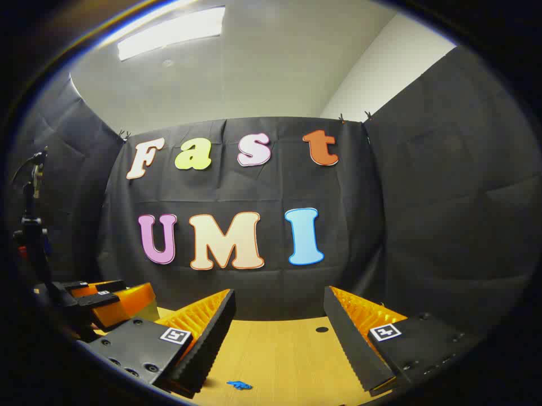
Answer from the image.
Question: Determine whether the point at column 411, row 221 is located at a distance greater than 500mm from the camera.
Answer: yes

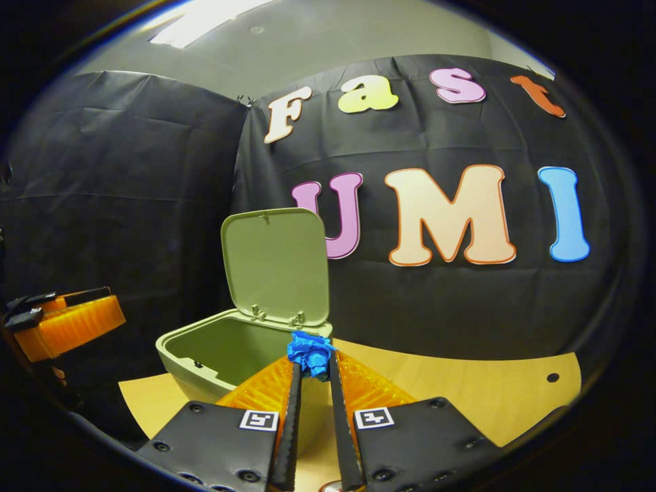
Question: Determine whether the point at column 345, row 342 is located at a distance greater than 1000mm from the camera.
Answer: no

